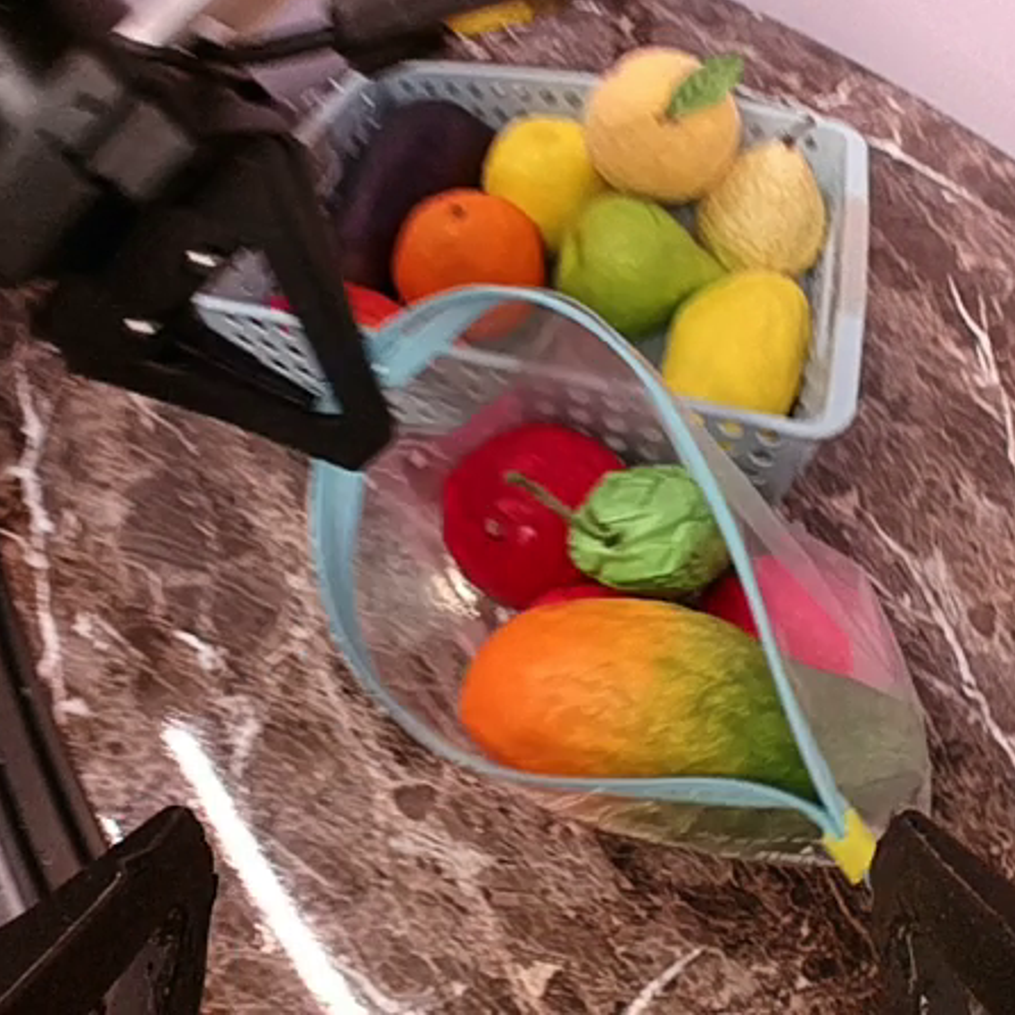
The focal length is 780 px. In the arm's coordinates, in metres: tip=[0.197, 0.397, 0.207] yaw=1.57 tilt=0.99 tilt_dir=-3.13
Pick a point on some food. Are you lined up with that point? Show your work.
Food: at (736, 353)
Where the gripper would land if it went straight down: (561, 887)
Error right in the picture ≈ 0.079 m
Error up in the picture ≈ 0.205 m
Picture right, in the arm's axes = (cos(yaw), sin(yaw)) = (cos(1.57), sin(1.57)) = (0.001, 1.000)
Picture up, in the arm's axes = (-sin(yaw), cos(yaw)) = (-1.000, 0.001)
Move = error right × picture right + error up × picture up = 0.079 × (0.001, 1.000) + 0.205 × (-1.000, 0.001) = (-0.205, 0.079) m
Target = tip + move = (0.197, 0.397) + (-0.205, 0.079) = (-0.008, 0.476) m
Distance to move = √((-0.205)² + 0.079²) = 0.220 m
Lined up (within 0.02 m)? 0.220 ≥ 0.02, so no
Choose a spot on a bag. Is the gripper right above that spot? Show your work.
Bag: at (408, 617)
Where the gripper would land if it went straight down: (561, 887)
Error right in the picture ≈ -0.063 m
Error up in the picture ≈ 0.113 m
Picture right, in the arm's axes = (cos(yaw), sin(yaw)) = (cos(1.57), sin(1.57)) = (0.001, 1.000)
Picture up, in the arm's axes = (-sin(yaw), cos(yaw)) = (-1.000, 0.001)
Move = error right × picture right + error up × picture up = -0.063 × (0.001, 1.000) + 0.113 × (-1.000, 0.001) = (-0.113, -0.063) m
Target = tip + move = (0.197, 0.397) + (-0.113, -0.063) = (0.084, 0.334) m
Distance to move = √((-0.113)² + (-0.063)²) = 0.129 m
Lined up (within 0.02 m)? 0.129 ≥ 0.02, so no
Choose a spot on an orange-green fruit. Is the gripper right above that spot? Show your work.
Orange-green fruit: at (599, 686)
Where the gripper would land if it went straight down: (561, 887)
Error right in the picture ≈ 0.011 m
Error up in the picture ≈ 0.042 m
Picture right, in the arm's axes = (cos(yaw), sin(yaw)) = (cos(1.57), sin(1.57)) = (0.001, 1.000)
Picture up, in the arm's axes = (-sin(yaw), cos(yaw)) = (-1.000, 0.001)
Move = error right × picture right + error up × picture up = 0.011 × (0.001, 1.000) + 0.042 × (-1.000, 0.001) = (-0.042, 0.011) m
Target = tip + move = (0.197, 0.397) + (-0.042, 0.011) = (0.155, 0.408) m
Distance to move = √((-0.042)² + 0.011²) = 0.043 m
Lined up (within 0.02 m)? 0.043 ≥ 0.02, so no
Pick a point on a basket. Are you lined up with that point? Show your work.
Basket: at (772, 447)
Where the gripper would land if it went straight down: (561, 887)
Error right in the picture ≈ 0.083 m
Error up in the picture ≈ 0.151 m
Picture right, in the arm's axes = (cos(yaw), sin(yaw)) = (cos(1.57), sin(1.57)) = (0.001, 1.000)
Picture up, in the arm's axes = (-sin(yaw), cos(yaw)) = (-1.000, 0.001)
Move = error right × picture right + error up × picture up = 0.083 × (0.001, 1.000) + 0.151 × (-1.000, 0.001) = (-0.151, 0.083) m
Target = tip + move = (0.197, 0.397) + (-0.151, 0.083) = (0.046, 0.480) m
Distance to move = √((-0.151)² + 0.083²) = 0.172 m
Lined up (within 0.02 m)? 0.172 ≥ 0.02, so no
